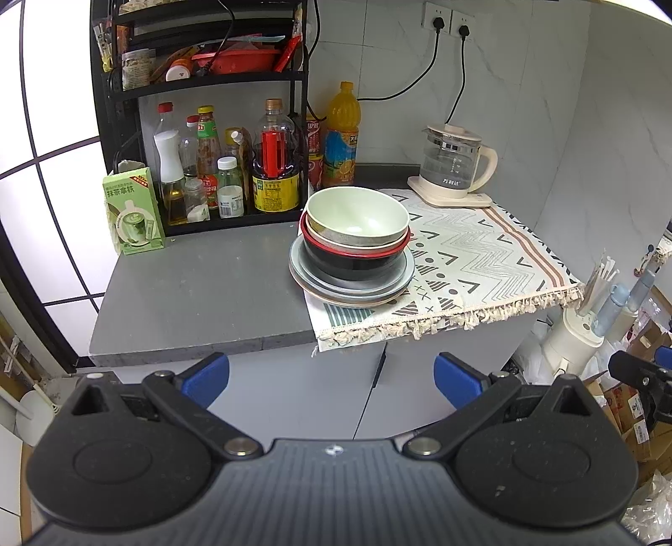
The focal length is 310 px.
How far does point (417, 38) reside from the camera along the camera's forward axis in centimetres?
61.3

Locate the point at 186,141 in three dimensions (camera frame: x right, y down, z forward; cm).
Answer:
(-31.8, -30.4, 58.1)

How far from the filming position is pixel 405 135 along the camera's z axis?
2.648 ft

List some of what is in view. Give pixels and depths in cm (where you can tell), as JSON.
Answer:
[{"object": "pale green bowl", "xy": [357, 214], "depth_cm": 50.4}, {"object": "patterned cloth", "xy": [483, 261], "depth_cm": 59.4}, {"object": "green carton", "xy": [132, 216], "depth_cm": 49.2}, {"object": "glass kettle", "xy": [455, 168]}]

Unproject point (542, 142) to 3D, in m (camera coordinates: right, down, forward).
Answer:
(0.816, -0.538, 0.929)

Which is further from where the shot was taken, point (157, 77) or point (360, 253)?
point (157, 77)

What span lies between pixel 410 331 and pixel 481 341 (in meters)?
0.288

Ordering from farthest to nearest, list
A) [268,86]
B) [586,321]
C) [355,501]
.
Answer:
[586,321] → [268,86] → [355,501]

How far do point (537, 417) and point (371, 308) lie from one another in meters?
0.403

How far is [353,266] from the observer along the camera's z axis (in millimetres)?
422

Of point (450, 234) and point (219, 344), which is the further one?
point (450, 234)

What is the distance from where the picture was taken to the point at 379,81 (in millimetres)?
683

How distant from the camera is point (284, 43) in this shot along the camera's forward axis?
475mm

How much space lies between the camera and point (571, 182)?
0.985 meters

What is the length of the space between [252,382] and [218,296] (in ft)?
0.522

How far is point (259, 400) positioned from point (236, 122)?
620 mm

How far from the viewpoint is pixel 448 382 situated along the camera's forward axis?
12.0cm

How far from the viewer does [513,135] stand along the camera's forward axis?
88.1 centimetres
